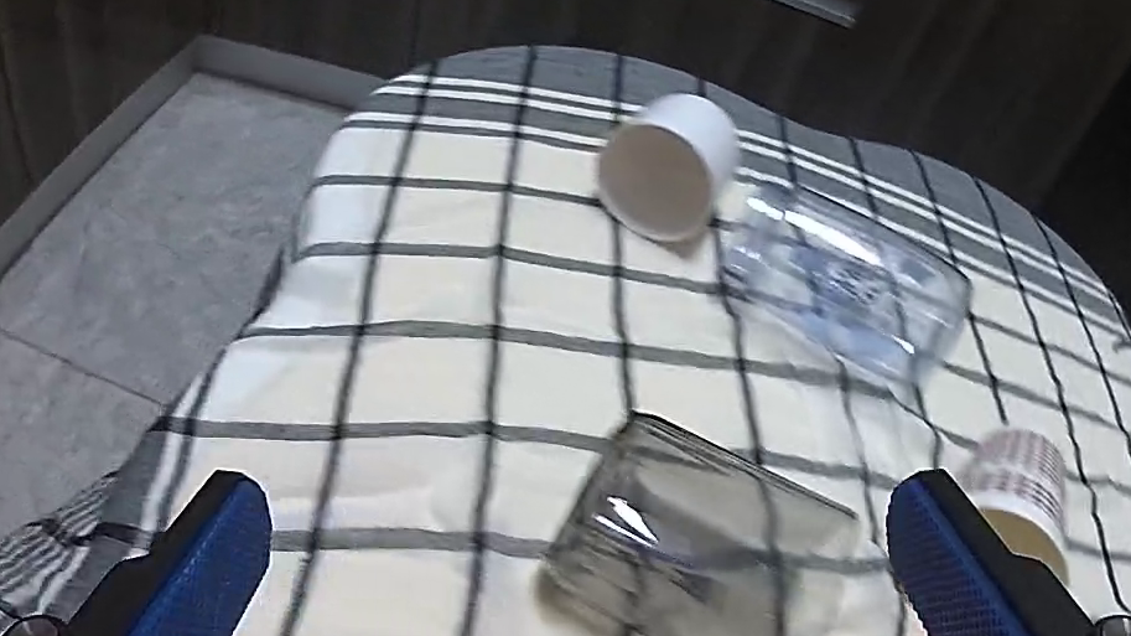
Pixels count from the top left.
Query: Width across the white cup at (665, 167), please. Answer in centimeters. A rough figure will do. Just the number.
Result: 7
